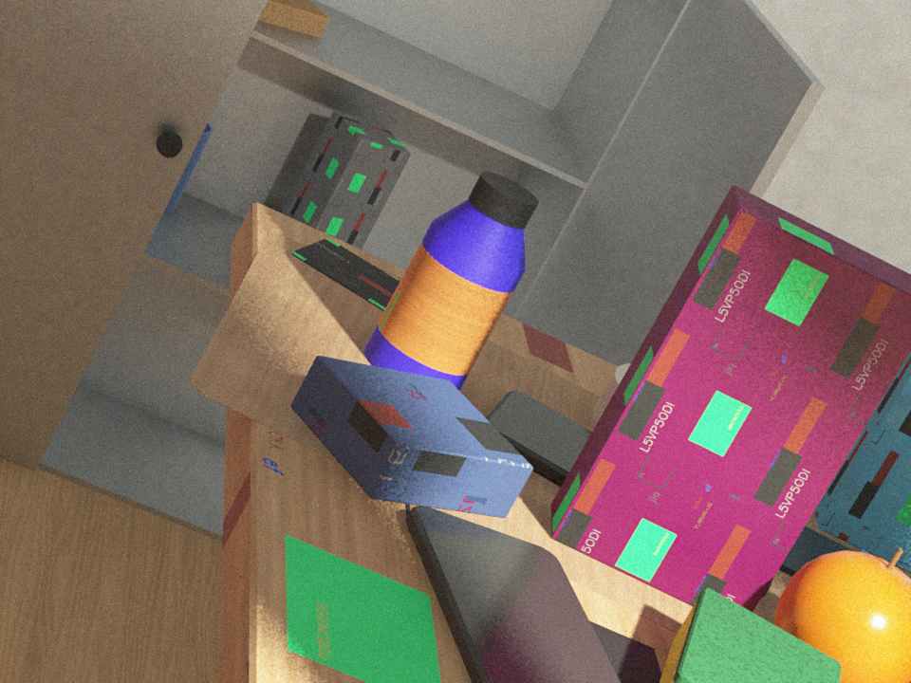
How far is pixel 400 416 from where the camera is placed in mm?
1100

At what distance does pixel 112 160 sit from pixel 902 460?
5.166 ft

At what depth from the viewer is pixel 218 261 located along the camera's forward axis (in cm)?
290.4

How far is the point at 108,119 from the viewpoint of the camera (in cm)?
273.5

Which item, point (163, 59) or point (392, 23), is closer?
point (163, 59)

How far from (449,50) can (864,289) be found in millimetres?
1966

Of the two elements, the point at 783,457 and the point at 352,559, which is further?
the point at 783,457

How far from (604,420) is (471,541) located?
10.8 cm

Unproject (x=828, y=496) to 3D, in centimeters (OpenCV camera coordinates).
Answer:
(19.0, 7.9, 133.2)

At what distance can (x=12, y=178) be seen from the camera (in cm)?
274.9

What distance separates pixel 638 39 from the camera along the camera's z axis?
9.429 ft

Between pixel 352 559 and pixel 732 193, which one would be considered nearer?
pixel 352 559

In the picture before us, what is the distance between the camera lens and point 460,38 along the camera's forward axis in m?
3.024

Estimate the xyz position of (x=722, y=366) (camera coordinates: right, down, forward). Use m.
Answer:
(0.113, 0.011, 1.109)

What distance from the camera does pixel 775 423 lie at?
3.663 ft

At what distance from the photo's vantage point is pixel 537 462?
119.8 centimetres

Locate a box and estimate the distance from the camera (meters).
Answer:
(410, 438), 1.082 meters

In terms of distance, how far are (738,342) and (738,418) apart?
0.034 m
